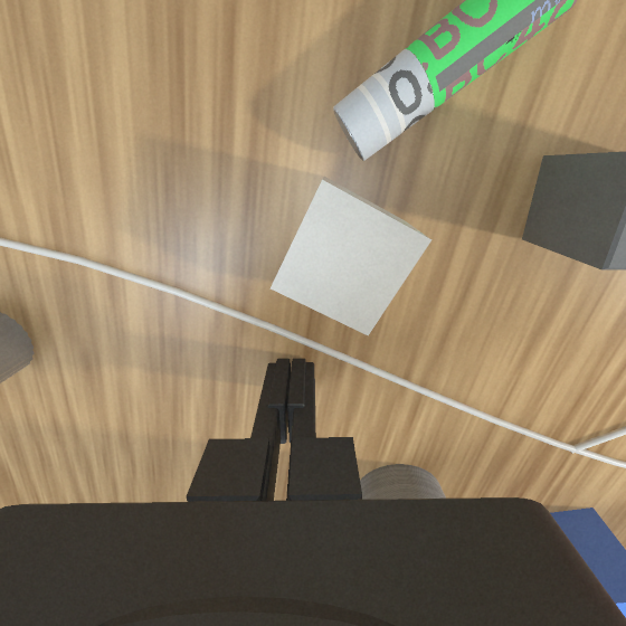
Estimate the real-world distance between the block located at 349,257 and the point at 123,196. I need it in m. ~0.092 meters
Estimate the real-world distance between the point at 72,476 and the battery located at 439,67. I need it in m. ~0.260 meters
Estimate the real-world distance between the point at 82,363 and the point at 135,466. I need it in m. ~0.069 meters
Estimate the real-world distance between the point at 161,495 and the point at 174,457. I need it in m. ~0.035 meters
